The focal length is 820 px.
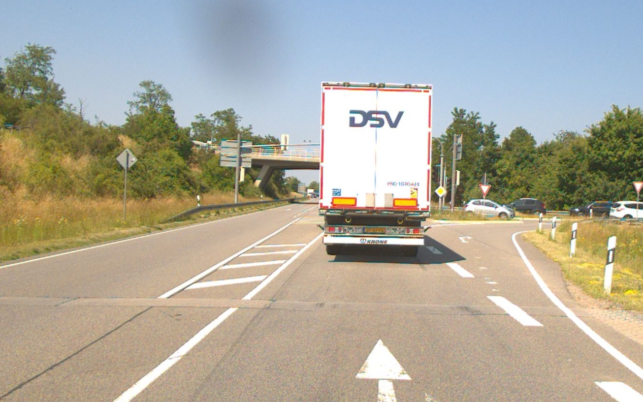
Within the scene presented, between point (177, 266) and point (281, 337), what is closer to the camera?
point (281, 337)

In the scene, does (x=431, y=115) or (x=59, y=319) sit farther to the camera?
(x=431, y=115)

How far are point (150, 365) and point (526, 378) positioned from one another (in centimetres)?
331

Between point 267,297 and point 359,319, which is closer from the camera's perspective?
point 359,319

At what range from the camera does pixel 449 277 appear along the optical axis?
1576 cm

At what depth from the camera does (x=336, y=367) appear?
740cm

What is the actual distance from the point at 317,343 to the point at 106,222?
28.7 metres

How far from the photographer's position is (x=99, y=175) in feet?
162

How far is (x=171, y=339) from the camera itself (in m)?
8.70

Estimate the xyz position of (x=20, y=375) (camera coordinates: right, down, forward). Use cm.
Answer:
(-248, 138, 700)

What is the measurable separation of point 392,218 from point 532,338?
13153 mm

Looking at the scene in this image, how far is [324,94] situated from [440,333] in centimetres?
1019

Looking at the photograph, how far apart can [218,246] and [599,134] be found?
61786 mm

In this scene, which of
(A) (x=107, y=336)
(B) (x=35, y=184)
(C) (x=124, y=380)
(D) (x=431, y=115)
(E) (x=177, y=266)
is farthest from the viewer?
(B) (x=35, y=184)

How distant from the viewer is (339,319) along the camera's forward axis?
1008cm

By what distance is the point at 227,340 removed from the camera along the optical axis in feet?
28.3

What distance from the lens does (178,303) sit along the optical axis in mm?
11445

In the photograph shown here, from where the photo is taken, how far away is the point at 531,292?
13.4 metres

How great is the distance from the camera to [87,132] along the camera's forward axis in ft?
202

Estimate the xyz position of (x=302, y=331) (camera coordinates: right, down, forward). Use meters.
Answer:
(-0.21, 1.40, 9.25)

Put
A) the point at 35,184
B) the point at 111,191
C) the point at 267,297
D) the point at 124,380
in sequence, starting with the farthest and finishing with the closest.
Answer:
1. the point at 111,191
2. the point at 35,184
3. the point at 267,297
4. the point at 124,380

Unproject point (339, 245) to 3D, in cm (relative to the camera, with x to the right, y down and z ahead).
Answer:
(46, 110, 2119)

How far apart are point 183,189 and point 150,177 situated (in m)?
5.06
